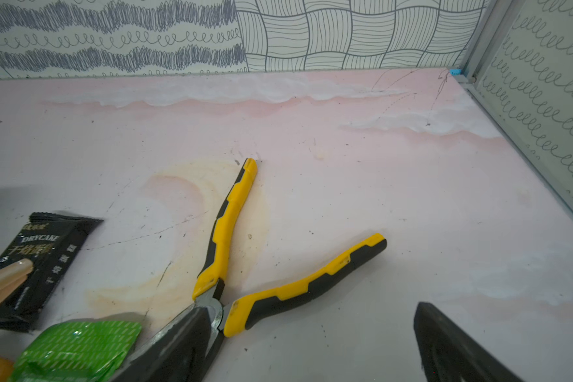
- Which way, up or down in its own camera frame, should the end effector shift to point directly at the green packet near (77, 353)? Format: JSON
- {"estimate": "down"}
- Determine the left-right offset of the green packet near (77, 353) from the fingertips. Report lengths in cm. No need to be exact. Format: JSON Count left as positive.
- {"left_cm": 14}
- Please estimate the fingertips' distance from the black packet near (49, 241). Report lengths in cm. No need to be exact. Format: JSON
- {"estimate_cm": 22}
